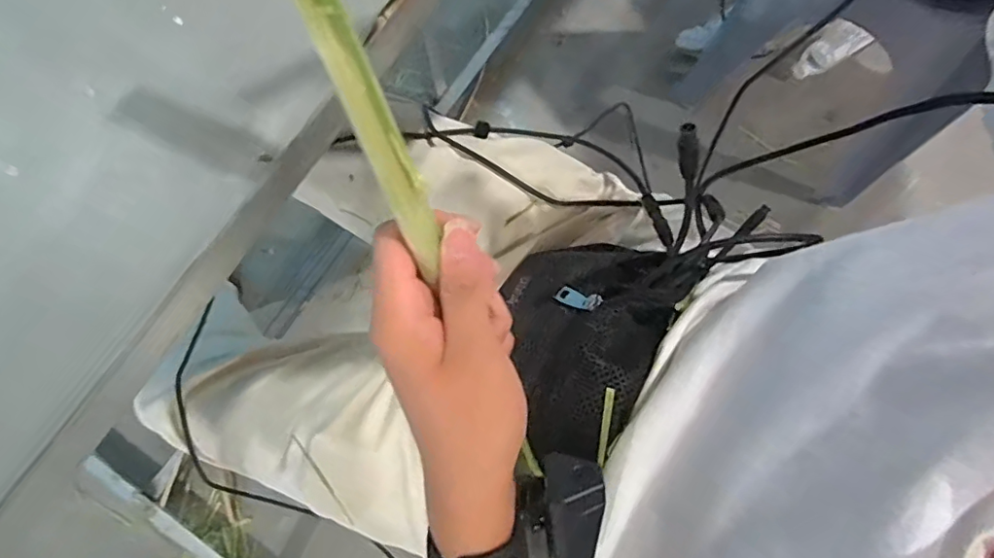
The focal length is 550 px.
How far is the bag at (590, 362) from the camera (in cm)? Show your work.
Edges: (594, 243), (594, 461)
Real span ~ 15.4 cm
Apparent span = 461 - 243 = 218 px
Distance = focal length * real span / apparent span = 550 * 15.4 / 218 = 38.9 cm
